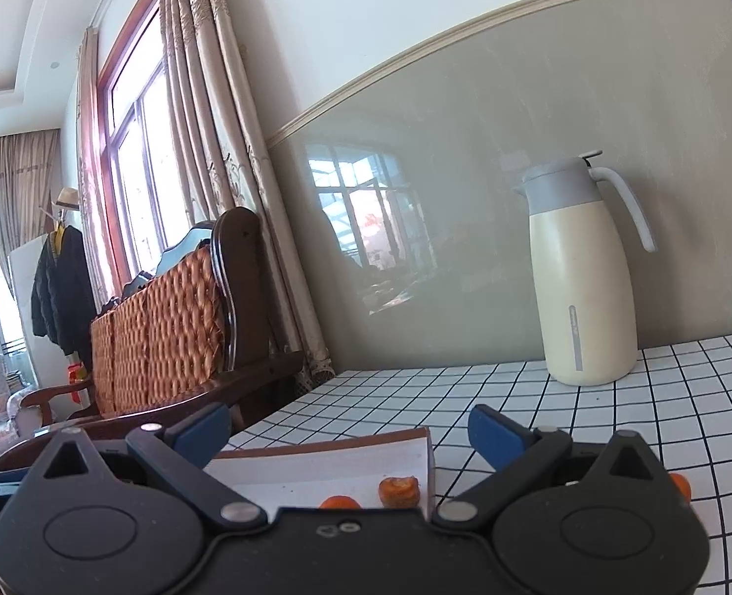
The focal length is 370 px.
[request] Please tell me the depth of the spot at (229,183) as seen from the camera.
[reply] It's roughly 81.4 cm from the lens.
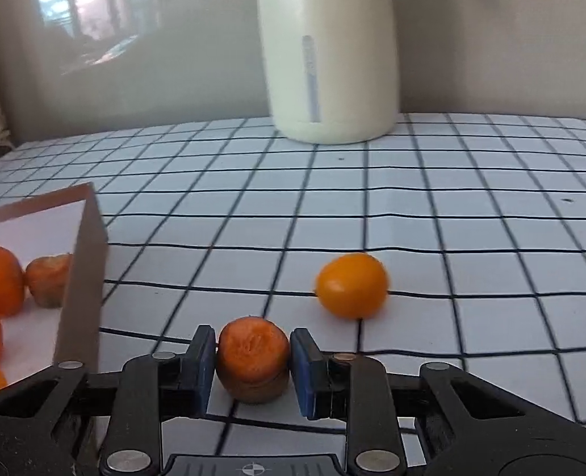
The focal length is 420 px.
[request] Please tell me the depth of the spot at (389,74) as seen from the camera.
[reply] It's roughly 37.9 cm from the lens.
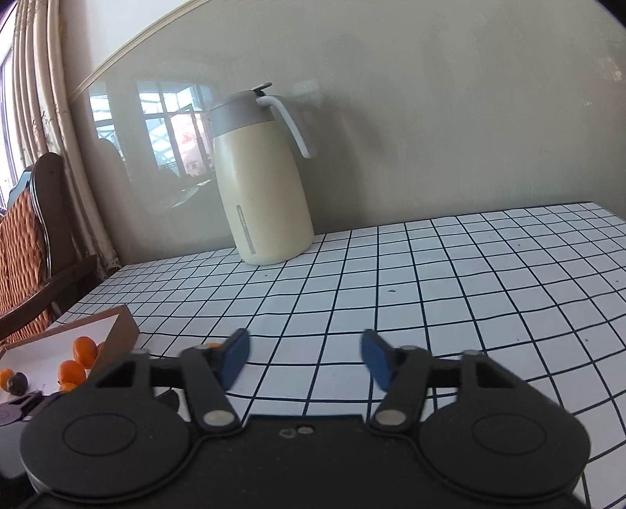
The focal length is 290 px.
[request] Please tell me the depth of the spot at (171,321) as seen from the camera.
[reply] It's roughly 36.8 cm from the lens.
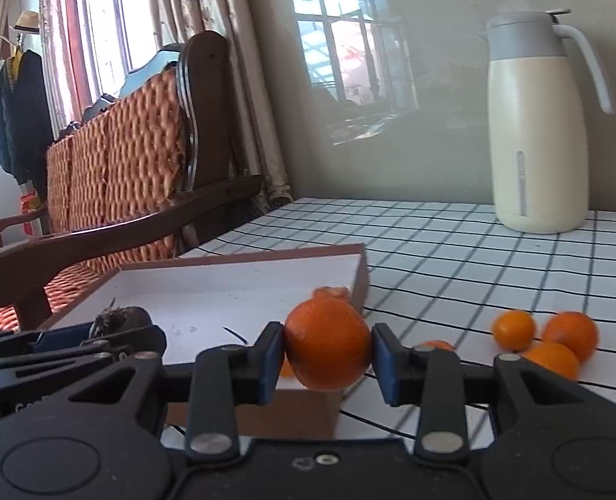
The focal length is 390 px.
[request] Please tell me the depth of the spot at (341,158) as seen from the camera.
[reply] It's roughly 75.8 cm from the lens.
